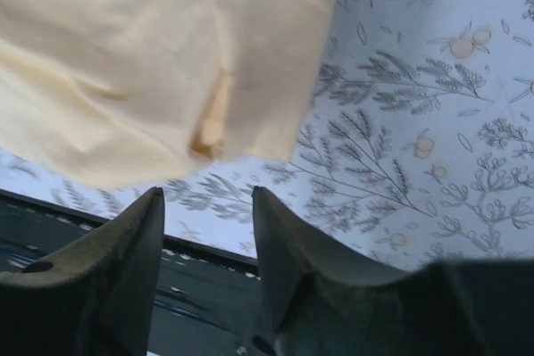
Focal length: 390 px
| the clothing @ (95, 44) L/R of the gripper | left |
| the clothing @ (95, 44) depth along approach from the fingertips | 6.7 in |
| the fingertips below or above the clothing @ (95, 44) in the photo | below |
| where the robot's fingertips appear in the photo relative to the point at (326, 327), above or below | above |
